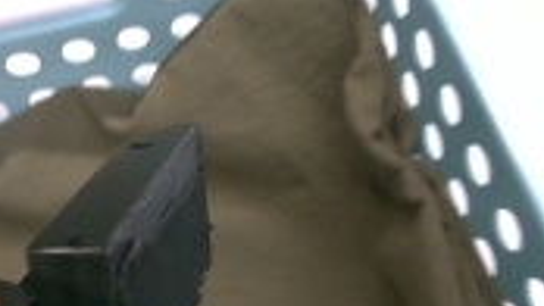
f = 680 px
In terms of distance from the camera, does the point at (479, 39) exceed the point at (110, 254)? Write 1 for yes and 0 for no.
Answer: 1
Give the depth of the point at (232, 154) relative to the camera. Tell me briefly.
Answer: 205 millimetres from the camera.
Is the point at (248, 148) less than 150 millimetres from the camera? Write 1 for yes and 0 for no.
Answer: 0
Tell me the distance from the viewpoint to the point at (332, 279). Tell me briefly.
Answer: Maybe 197 millimetres.
